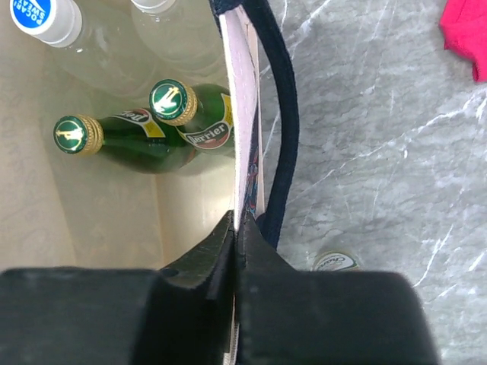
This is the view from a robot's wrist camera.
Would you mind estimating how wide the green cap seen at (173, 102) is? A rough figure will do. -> 3 centimetres
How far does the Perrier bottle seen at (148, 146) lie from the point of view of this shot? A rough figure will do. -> 26 centimetres
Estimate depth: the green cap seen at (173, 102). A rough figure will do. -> 18 centimetres
